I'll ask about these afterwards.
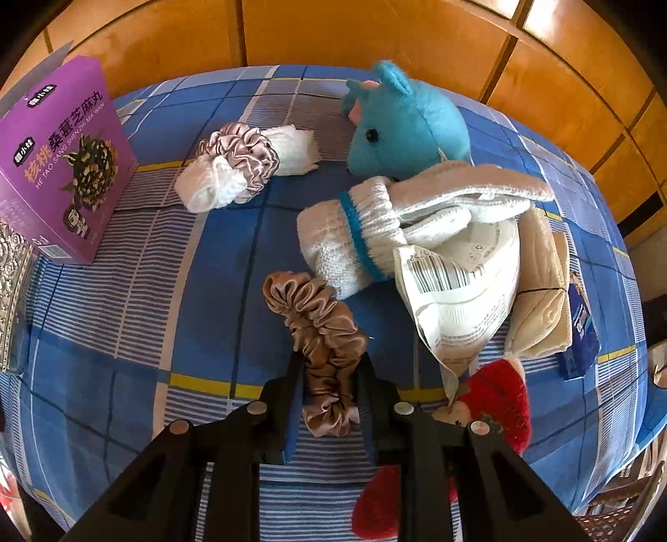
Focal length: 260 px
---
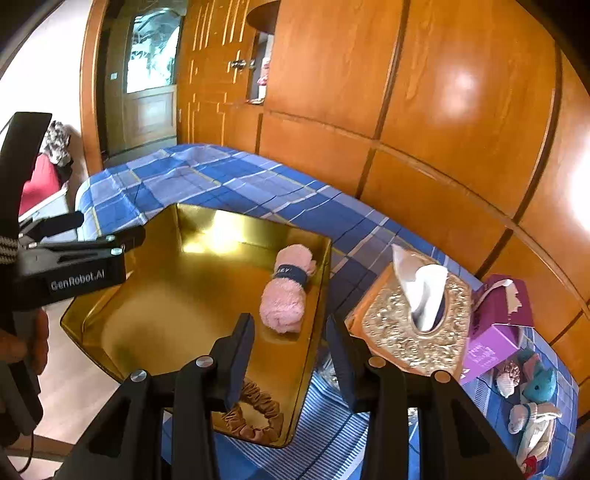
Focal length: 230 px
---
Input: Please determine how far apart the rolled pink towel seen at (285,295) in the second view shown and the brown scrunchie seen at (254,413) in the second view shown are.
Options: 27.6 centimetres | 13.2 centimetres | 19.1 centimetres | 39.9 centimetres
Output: 13.2 centimetres
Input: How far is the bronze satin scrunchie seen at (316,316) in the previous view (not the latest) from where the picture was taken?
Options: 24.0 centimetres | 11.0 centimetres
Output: 11.0 centimetres
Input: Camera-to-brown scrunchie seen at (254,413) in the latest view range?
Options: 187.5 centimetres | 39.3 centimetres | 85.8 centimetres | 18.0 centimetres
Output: 18.0 centimetres
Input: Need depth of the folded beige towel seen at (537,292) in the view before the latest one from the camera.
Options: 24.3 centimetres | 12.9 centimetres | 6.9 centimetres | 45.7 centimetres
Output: 24.3 centimetres
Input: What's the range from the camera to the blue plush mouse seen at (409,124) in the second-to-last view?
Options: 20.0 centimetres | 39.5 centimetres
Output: 20.0 centimetres
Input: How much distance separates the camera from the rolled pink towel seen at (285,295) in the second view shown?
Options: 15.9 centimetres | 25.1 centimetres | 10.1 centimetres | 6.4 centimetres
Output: 25.1 centimetres
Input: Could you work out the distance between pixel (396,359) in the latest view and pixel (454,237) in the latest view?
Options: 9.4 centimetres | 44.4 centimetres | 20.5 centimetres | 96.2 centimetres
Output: 44.4 centimetres
